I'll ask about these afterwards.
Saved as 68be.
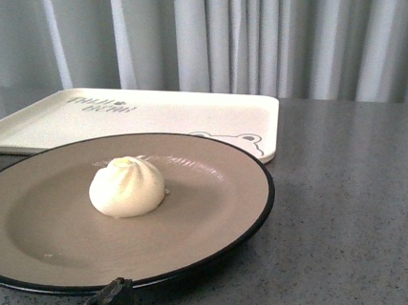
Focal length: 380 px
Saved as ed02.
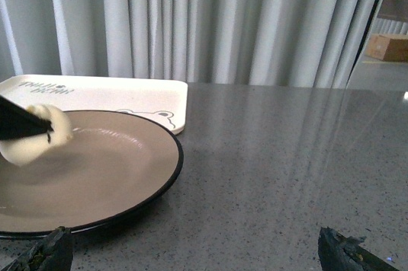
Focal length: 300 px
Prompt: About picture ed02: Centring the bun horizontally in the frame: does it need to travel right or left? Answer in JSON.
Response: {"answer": "right"}

